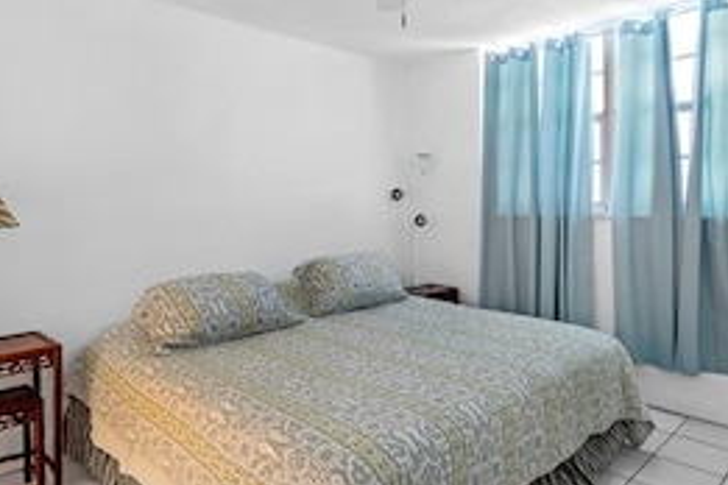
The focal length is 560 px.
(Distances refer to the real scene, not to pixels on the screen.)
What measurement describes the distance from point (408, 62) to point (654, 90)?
6.55 feet

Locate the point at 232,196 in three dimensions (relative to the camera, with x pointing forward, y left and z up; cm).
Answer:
(355, 79, 31)

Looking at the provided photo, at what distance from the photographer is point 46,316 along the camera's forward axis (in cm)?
288

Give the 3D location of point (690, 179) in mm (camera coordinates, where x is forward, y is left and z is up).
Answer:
(2875, -1790, 355)

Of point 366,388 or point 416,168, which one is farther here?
point 416,168

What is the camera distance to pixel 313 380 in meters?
2.20

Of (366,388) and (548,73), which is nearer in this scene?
(366,388)

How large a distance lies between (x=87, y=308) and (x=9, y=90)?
112 centimetres

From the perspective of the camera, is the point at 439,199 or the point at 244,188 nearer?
the point at 244,188

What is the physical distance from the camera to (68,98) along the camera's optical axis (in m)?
2.89

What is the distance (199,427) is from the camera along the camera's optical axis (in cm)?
196

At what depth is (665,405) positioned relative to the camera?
3.19 metres

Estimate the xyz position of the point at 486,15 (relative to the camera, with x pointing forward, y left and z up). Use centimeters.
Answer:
(321, -76, 138)

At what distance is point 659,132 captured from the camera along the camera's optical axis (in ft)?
9.67

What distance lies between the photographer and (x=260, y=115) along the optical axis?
365 centimetres

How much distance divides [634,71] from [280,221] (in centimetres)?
239

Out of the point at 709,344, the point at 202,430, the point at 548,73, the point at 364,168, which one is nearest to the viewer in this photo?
the point at 202,430

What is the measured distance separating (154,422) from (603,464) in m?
1.90

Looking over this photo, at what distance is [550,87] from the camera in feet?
11.4

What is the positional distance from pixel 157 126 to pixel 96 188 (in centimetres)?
48

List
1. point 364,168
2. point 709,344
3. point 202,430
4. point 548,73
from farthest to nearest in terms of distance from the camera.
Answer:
1. point 364,168
2. point 548,73
3. point 709,344
4. point 202,430

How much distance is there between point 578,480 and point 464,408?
0.78 metres

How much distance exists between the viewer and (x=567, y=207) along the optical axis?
11.4 ft
